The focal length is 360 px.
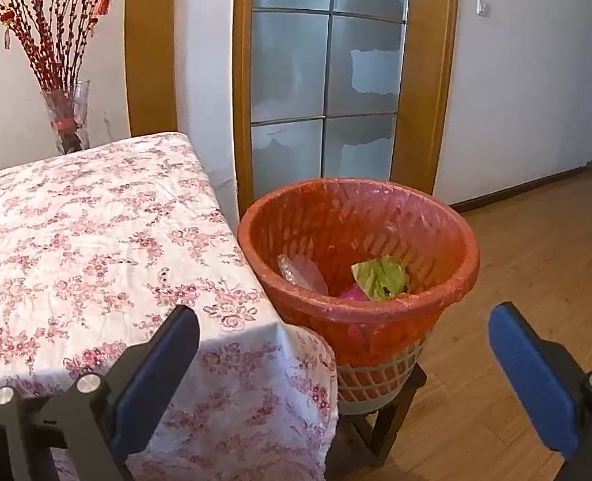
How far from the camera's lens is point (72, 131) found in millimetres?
711

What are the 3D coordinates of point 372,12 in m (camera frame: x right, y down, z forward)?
(0.348, -1.113, 1.448)

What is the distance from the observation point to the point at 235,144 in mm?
1222

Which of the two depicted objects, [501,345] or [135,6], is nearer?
[501,345]

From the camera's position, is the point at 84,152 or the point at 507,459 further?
the point at 507,459

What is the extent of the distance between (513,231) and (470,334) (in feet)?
3.229

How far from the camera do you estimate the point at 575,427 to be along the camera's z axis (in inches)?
2.05

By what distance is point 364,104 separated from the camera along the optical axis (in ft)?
5.596

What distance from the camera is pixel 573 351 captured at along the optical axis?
1.030 metres

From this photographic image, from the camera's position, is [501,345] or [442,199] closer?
[501,345]

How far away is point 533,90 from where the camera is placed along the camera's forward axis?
5.888ft

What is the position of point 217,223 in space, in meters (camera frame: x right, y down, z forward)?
(-0.091, -0.018, 0.402)

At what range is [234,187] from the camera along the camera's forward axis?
1.313 m

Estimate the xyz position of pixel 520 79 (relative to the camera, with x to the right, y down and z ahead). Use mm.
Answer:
(1371, -986, 1699)

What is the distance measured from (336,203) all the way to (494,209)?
6.468ft

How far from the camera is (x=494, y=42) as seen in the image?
1.478 m

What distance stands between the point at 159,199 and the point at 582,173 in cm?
394.2

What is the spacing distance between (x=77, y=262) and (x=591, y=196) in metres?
3.458

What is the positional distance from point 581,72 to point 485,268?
2102 mm

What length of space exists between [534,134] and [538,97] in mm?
283

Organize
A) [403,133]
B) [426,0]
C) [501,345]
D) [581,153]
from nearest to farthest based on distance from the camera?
[501,345] < [426,0] < [403,133] < [581,153]

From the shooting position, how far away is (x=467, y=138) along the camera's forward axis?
174.5 centimetres

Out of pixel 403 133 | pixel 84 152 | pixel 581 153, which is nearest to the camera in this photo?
pixel 84 152
